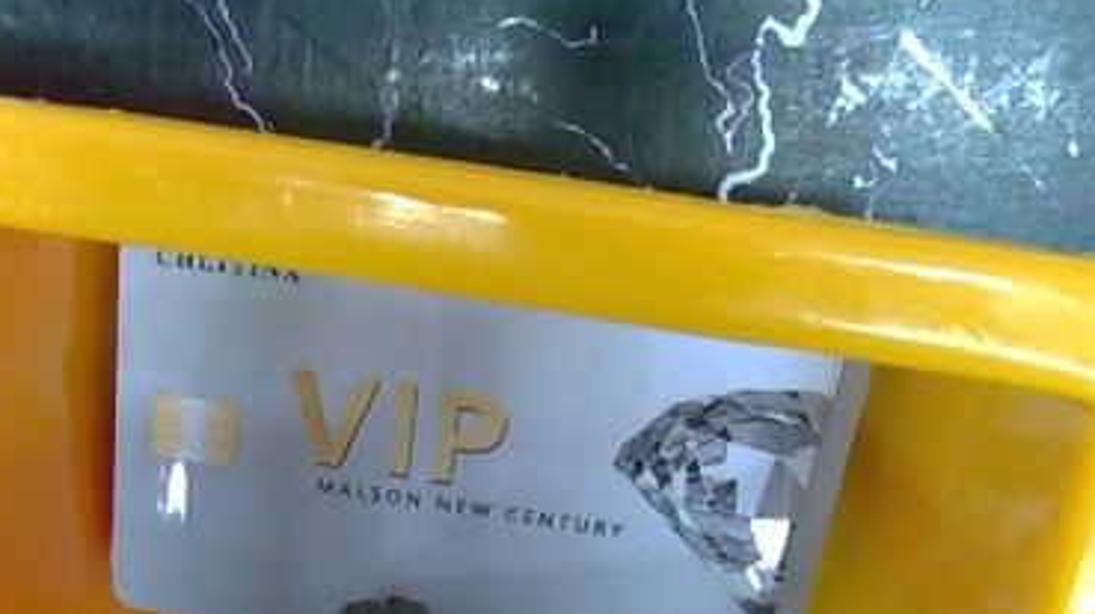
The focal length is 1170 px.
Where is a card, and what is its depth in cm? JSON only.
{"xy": [603, 496], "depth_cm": 14.4}
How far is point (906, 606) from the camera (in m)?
0.12
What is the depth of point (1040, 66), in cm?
14.9
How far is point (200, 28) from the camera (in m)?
0.17
